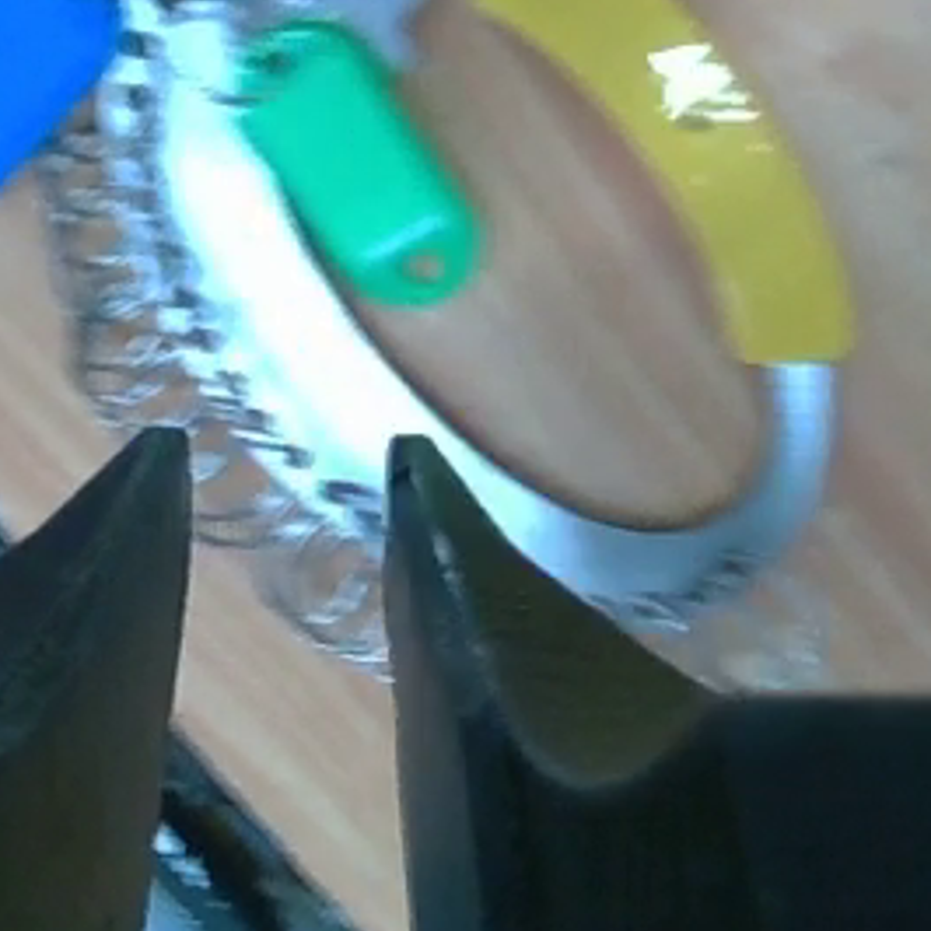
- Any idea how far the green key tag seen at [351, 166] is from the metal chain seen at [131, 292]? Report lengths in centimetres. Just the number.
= 4.5
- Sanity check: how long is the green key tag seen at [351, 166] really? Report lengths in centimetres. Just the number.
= 4.8
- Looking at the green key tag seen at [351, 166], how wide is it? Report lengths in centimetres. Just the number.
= 2.2
